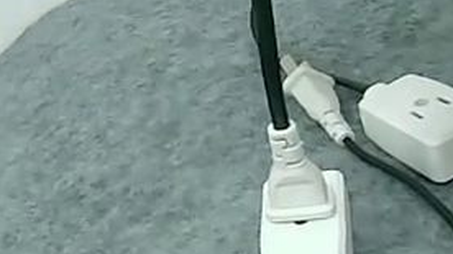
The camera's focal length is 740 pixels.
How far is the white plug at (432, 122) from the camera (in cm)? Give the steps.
Real span ≈ 3.5 cm
Endpoints: (413, 167), (448, 85)
Span in pixels = sqrt((448 - 413)^2 + (167 - 85)^2) = 89 px
Distance = focal length * real span / span in pixels = 740 * 3.5 / 89 = 29.1 cm
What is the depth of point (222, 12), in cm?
44.2
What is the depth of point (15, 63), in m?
0.499
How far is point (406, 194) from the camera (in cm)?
27.8
